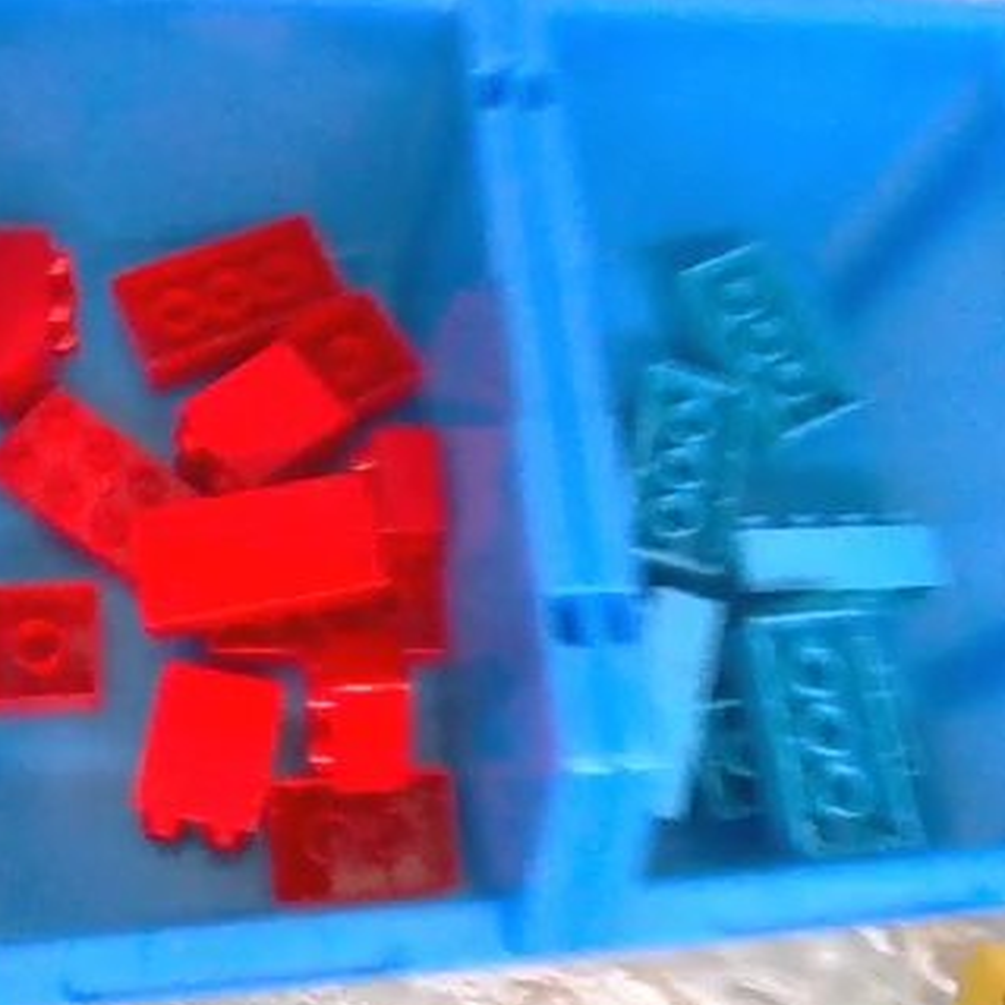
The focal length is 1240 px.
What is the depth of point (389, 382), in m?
0.367
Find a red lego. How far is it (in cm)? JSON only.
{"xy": [209, 304], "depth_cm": 36.6}
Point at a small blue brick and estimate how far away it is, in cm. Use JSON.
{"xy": [748, 319], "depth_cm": 39.6}
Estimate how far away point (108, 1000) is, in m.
0.276
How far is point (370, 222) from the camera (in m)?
0.382
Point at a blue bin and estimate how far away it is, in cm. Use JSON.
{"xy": [502, 140], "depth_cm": 29.5}
